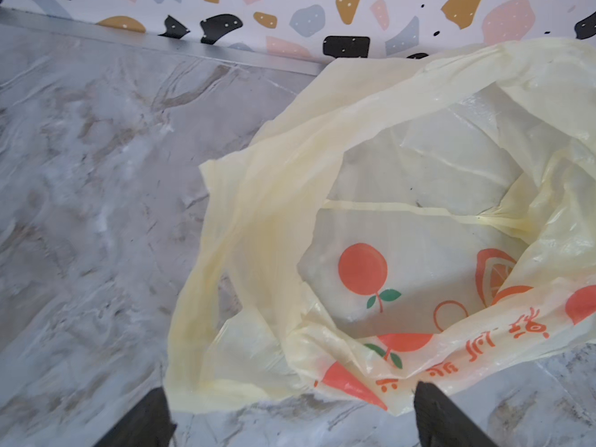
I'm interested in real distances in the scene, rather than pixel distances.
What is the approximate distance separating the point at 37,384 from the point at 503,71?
365 mm

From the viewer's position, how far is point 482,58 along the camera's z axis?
0.185 meters

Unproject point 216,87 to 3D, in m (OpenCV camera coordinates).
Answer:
(-0.085, -0.131, 0.314)

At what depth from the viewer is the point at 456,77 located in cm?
18.2

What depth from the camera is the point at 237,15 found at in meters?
0.326

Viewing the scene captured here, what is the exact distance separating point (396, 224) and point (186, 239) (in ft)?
0.632

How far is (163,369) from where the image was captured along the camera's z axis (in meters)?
0.218

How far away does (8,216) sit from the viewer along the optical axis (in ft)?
0.775

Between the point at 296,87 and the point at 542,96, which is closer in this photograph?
the point at 542,96

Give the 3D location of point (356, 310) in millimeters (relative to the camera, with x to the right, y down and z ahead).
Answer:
(49, 69, 256)

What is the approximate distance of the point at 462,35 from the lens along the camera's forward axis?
0.349m

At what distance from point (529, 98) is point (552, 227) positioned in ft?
0.338

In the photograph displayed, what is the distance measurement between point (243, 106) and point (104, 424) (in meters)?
0.274

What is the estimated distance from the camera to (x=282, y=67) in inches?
13.67

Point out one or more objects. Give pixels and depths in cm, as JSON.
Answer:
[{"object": "counter", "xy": [33, 183], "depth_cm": 24.9}, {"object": "plastic bag", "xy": [592, 136], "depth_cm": 23.6}]

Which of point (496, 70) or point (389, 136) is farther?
point (389, 136)

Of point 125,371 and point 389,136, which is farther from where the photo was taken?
point 389,136

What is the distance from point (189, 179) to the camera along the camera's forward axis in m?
0.272
